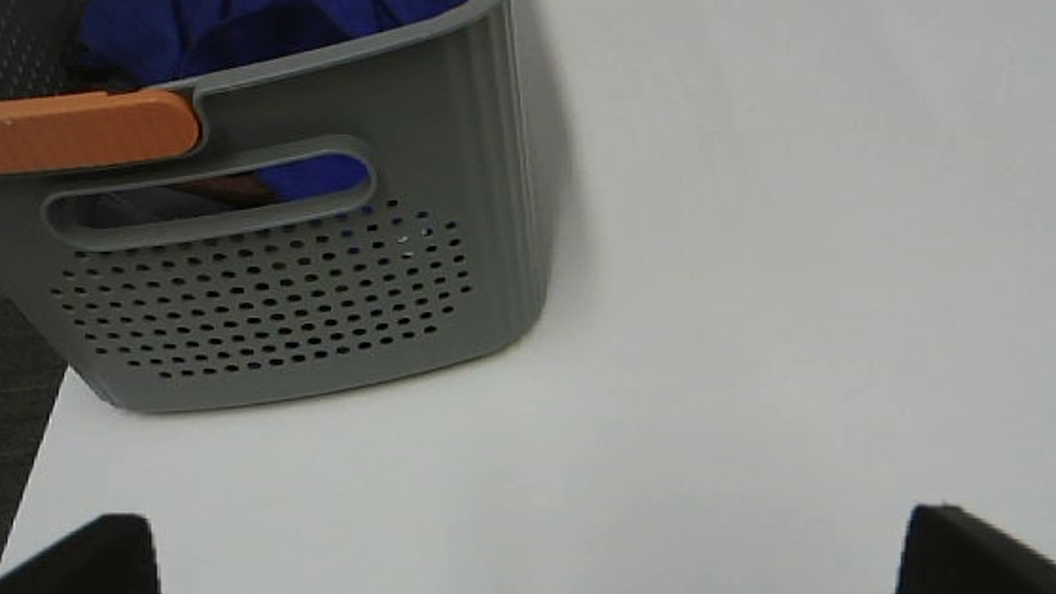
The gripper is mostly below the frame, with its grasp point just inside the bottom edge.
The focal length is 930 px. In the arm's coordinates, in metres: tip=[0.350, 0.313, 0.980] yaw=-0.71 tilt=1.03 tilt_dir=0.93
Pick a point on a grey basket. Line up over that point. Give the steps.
Grey basket: pixel (305, 279)
Spot straight below the gripper: below the picture
Offset right in the picture: about -0.108 m
Offset up in the picture: about 0.208 m
Picture right, in the arm's axes = (cos(yaw), sin(yaw)) = (cos(-0.71), sin(-0.71)) = (0.758, -0.652)
Picture up, in the arm's axes = (-sin(yaw), cos(yaw)) = (0.652, 0.758)
Move = offset right * picture right + offset up * picture up = -0.108 * (0.758, -0.652) + 0.208 * (0.652, 0.758) = (0.054, 0.228) m
Goal = tip + move = (0.350, 0.313) + (0.054, 0.228) = (0.404, 0.541) m
Length of the move = sqrt(0.054^2 + 0.228^2) = 0.234 m
Lined up to begin with (within 0.02 m)? 0.234 >= 0.02, so no
